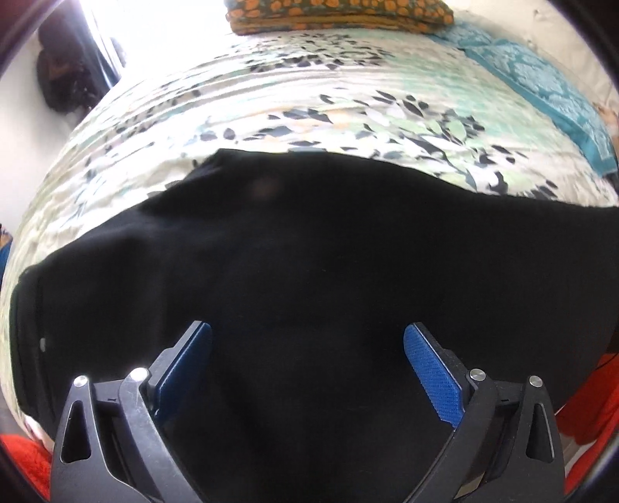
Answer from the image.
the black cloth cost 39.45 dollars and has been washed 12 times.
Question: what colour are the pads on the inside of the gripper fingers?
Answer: the pads on the gripper fingers are blue.

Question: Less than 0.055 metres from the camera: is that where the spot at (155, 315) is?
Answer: No.

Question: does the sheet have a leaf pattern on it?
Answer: yes, the sheet has a leafy pattern on it.

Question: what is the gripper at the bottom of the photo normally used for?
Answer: grabbing and holding things

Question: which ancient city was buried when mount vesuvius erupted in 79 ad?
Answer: pompeii was buried by the eruption of mount vesuvius.

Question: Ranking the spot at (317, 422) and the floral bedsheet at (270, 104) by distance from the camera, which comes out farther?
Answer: floral bedsheet at (270, 104)

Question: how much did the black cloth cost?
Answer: the black cloth cost 39.45 dollars.

